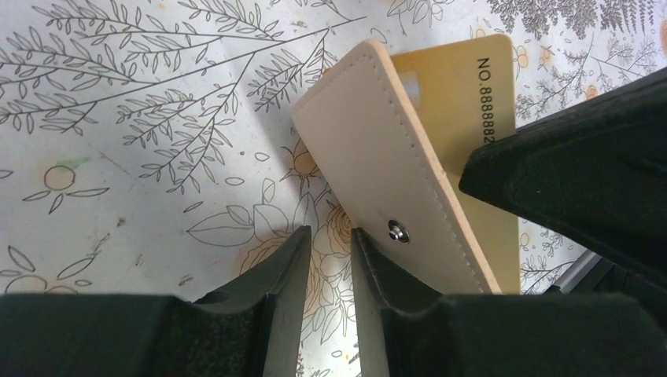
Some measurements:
What distance is the card holder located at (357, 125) from the robot's fingertips?
[1] 1.9 cm
[2] 1.1 cm
[3] 3.5 cm
[4] 6.4 cm
-> 4
you're the gripper. is the gold card less than 6 cm from your fingertips?
[1] No
[2] Yes
-> 1
